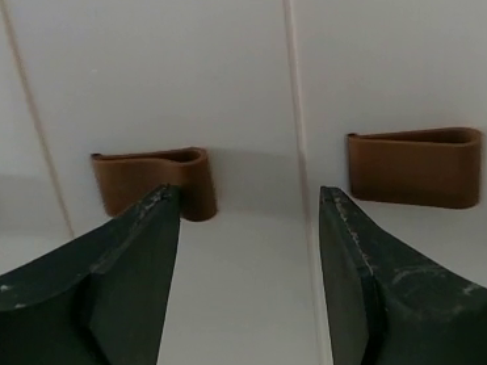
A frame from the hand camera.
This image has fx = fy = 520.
Question: If you measured the brown knob located at (416, 168) with a tape, what would you get along its longest side in mm? Number only.
Answer: 35

Question: For a two-finger grasp, how wide is the brown knob located at (416, 168) in mm? Number only.
Answer: 21

Question: What's the 3D distance the drawer located at (433, 15) to the brown knob located at (416, 168) in mm? Number only.
Answer: 41

Question: Estimate the camera's range to the brown knob located at (416, 168). In mm, please. Number only.
Answer: 141

